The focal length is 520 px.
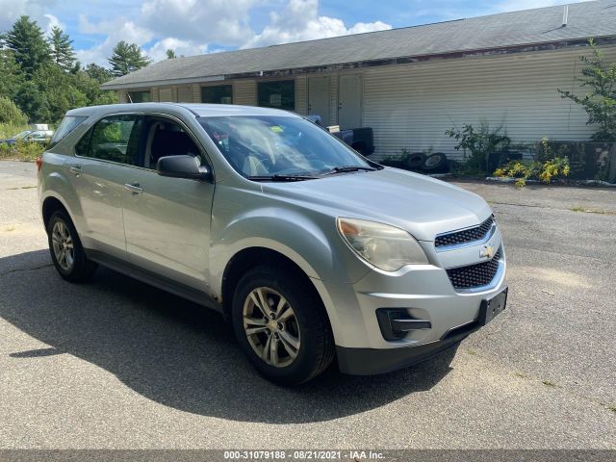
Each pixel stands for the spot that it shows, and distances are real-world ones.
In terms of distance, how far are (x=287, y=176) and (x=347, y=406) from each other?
159 centimetres

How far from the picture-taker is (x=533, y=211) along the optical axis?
9188 mm

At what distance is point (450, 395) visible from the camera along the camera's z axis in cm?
322

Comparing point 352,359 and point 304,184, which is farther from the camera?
point 304,184

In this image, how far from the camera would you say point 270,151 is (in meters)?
3.96

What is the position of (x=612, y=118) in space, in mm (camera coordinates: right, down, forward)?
(7464, -2748, 12633)

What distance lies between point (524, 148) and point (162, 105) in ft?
40.6

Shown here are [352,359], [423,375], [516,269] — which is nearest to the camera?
[352,359]

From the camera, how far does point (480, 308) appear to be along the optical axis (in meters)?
3.10

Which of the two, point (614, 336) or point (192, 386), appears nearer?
point (192, 386)

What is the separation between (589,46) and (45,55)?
83355mm

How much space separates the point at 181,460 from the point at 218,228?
150 centimetres

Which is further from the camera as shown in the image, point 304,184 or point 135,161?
point 135,161

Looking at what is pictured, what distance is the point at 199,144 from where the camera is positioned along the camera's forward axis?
384 cm

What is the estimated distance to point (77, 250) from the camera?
5.12 m

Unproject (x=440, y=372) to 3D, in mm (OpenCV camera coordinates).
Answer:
(903, 962, 3518)

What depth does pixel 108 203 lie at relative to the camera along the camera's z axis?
4.54 m

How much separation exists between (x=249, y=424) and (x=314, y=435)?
0.37m

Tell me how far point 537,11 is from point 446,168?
7062mm

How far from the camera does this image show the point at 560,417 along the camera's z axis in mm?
2965

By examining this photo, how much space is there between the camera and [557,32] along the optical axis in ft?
43.9

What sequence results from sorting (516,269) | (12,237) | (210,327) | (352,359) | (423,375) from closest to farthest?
(352,359)
(423,375)
(210,327)
(516,269)
(12,237)

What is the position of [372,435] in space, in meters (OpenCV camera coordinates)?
(0.35, 1.11, 2.80)
